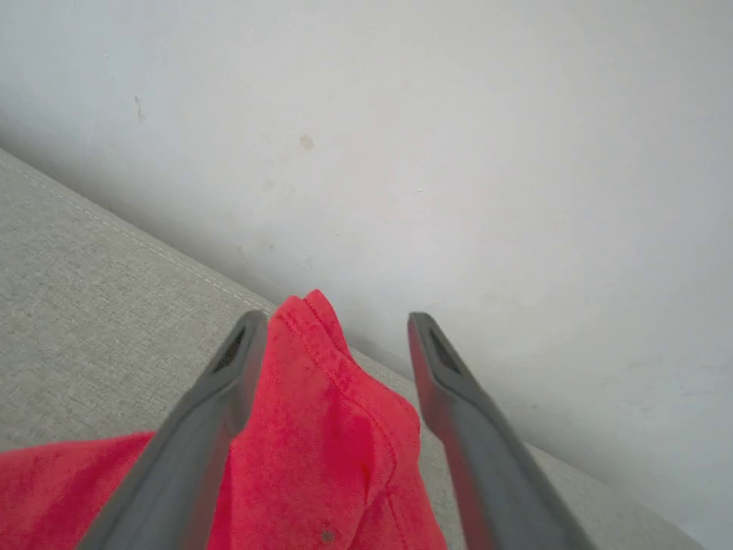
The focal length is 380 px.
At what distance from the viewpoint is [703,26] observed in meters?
0.133

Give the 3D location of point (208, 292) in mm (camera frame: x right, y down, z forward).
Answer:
(-97, 11, 224)

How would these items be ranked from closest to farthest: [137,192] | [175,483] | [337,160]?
[175,483] < [337,160] < [137,192]

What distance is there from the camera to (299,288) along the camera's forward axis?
326mm

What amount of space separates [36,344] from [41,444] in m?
0.047

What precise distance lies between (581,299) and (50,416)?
0.917 ft

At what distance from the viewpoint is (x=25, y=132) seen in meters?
0.298

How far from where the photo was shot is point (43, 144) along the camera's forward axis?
301 millimetres

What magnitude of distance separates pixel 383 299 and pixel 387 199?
0.313 feet

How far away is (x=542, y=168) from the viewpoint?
18.8 centimetres

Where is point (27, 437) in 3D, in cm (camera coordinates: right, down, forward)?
(-13.5, 6.5, 13.6)

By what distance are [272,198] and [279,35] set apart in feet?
0.345

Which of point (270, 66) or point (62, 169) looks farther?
point (62, 169)

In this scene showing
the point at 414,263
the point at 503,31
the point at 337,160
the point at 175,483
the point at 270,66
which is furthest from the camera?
the point at 414,263

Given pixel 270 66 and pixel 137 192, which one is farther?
pixel 137 192

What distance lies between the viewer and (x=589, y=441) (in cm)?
34.5

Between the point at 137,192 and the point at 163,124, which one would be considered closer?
the point at 163,124

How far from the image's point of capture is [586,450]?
0.355m

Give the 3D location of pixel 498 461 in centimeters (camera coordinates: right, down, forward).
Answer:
(2.3, 3.3, 6.8)

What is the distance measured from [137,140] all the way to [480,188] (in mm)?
242

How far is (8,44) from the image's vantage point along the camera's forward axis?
235mm

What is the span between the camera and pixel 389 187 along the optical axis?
8.78 inches

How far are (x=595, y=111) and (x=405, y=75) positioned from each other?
83 millimetres
